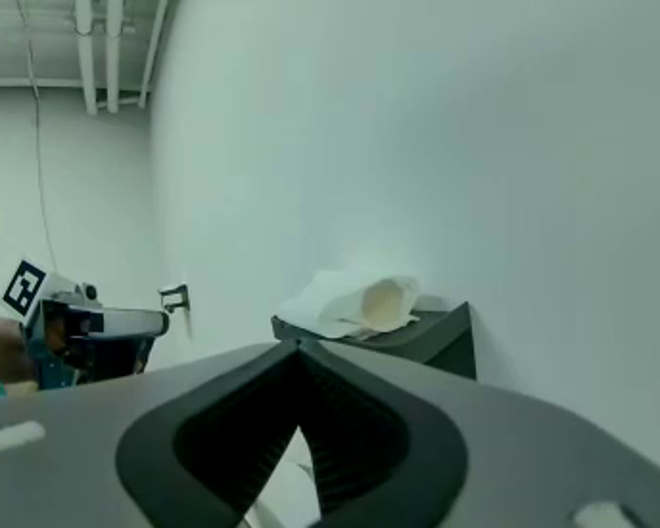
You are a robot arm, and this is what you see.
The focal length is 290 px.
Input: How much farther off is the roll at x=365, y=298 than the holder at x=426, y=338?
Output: 0.030 m
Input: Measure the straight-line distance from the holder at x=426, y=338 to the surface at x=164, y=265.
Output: 1.861 m
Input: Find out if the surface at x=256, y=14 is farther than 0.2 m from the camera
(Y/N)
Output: Y
